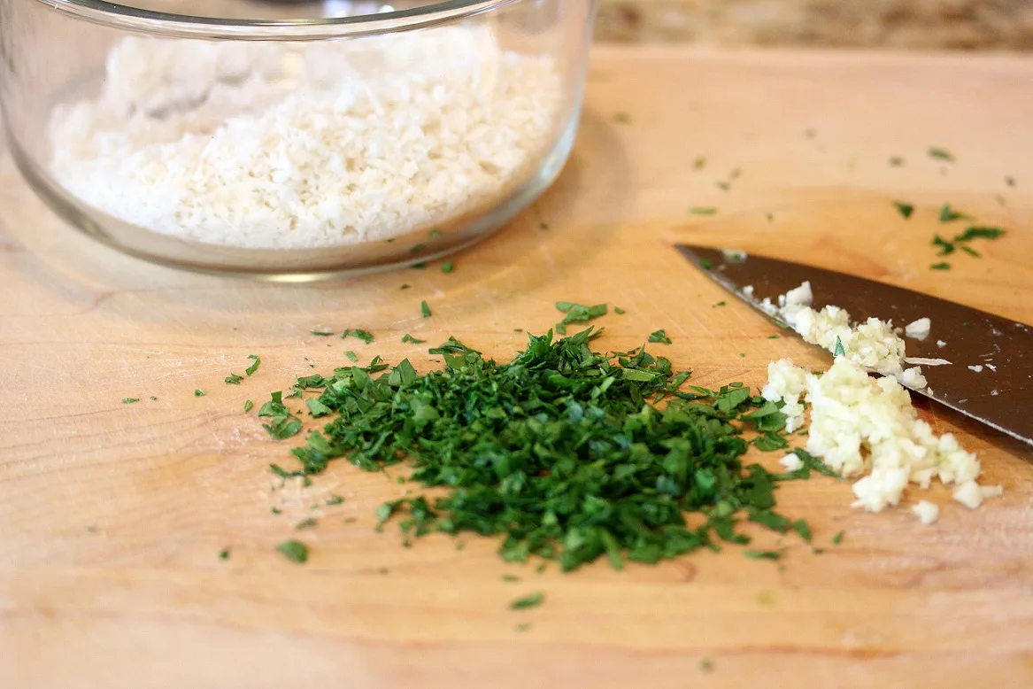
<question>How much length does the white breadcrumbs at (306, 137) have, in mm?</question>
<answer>135</answer>
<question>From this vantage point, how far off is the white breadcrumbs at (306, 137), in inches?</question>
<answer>14.5</answer>
